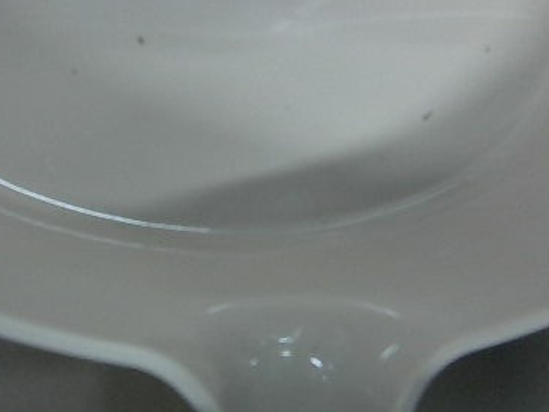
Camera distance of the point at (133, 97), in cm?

Close to 17.2 cm.

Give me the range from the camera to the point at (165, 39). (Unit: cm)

17.1 cm, roughly.

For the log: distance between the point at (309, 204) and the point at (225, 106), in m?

Estimated: 0.034 m.

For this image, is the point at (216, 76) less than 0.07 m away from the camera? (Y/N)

N

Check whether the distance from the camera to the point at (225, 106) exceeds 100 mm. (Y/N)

Y

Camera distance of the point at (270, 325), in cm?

Depth: 14.3 cm.

